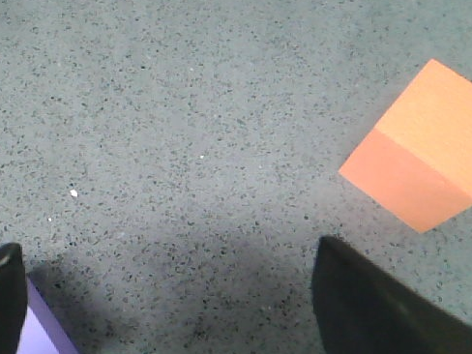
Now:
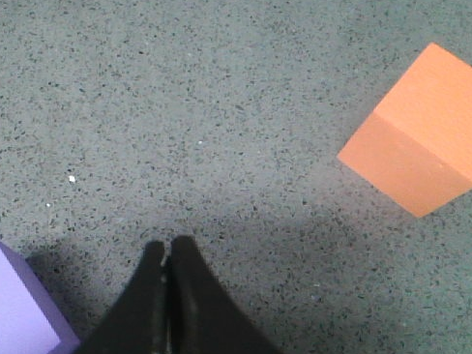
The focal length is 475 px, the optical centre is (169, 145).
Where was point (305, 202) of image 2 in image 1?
[306, 217]
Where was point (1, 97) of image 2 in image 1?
[4, 111]
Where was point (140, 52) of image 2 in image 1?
[142, 67]
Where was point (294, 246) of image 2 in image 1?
[296, 261]
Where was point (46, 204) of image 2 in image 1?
[48, 219]
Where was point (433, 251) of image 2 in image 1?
[436, 267]
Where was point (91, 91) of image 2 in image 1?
[93, 105]
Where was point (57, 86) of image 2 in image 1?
[60, 100]
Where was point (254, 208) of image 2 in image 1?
[256, 223]
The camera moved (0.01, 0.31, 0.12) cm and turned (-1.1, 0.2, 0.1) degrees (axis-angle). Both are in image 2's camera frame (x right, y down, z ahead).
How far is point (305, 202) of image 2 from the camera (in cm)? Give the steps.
In image 1: (306, 217)
Lens distortion: small
With the camera's turn undone = (306, 217) rotated by (1.1, -0.2, -0.1) degrees = (304, 207)
Disparity in y = 207 - 202 = 5 px, too small to triangulate
Depth ≈ 29.0 cm
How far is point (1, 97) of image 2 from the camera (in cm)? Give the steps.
In image 1: (4, 111)
Lens distortion: small
With the camera's turn undone = (4, 111) rotated by (1.1, -0.2, -0.1) degrees = (2, 102)
Disparity in y = 102 - 97 = 5 px, too small to triangulate
Depth ≈ 31.7 cm
